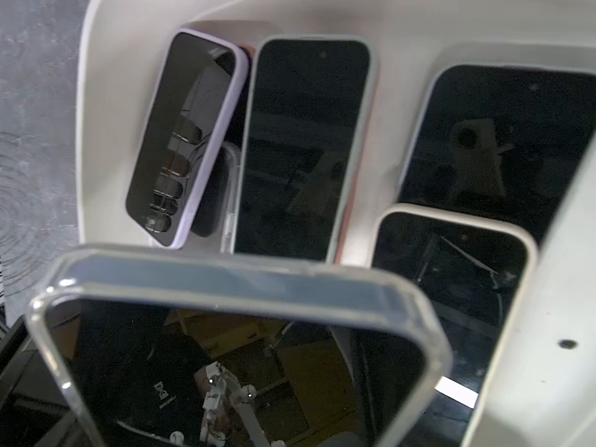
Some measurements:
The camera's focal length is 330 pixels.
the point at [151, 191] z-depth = 26 cm.
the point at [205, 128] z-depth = 24 cm.
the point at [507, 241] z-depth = 19 cm.
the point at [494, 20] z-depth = 19 cm.
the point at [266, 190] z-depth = 23 cm.
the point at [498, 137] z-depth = 20 cm.
